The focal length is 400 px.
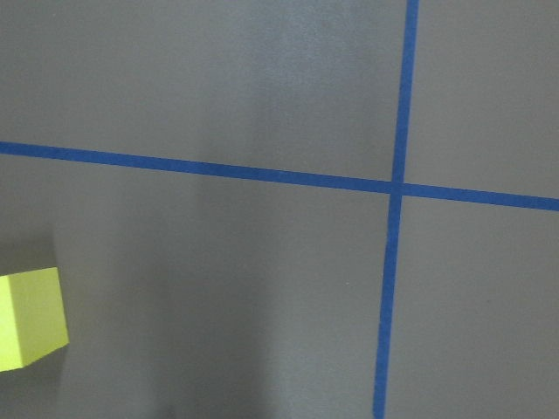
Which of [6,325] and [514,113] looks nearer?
[6,325]

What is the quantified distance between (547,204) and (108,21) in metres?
0.393

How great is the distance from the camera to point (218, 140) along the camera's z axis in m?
0.332

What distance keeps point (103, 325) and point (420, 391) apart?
0.263 metres

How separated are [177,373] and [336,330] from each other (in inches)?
5.25

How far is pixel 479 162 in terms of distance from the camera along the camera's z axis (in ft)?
1.086

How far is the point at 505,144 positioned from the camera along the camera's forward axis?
0.331 meters

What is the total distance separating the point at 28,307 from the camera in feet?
0.941

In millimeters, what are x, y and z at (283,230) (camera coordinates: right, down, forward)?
(3, 19, 330)

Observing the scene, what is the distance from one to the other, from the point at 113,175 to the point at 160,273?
0.090 metres

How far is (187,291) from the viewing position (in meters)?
0.328

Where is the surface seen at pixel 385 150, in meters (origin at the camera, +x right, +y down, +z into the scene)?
(0.087, -0.047, 0.331)

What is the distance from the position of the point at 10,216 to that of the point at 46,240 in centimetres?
3.6

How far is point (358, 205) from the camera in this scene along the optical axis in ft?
1.083

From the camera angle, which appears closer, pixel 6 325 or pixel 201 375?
pixel 6 325

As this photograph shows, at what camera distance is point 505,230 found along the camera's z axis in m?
0.330

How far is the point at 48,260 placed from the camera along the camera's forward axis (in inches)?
12.93

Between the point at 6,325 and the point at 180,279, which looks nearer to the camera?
the point at 6,325

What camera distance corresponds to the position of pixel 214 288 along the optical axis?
328 mm

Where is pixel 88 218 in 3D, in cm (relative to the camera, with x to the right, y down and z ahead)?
(-15.6, 0.9, 33.0)

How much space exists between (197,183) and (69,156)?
0.353 feet
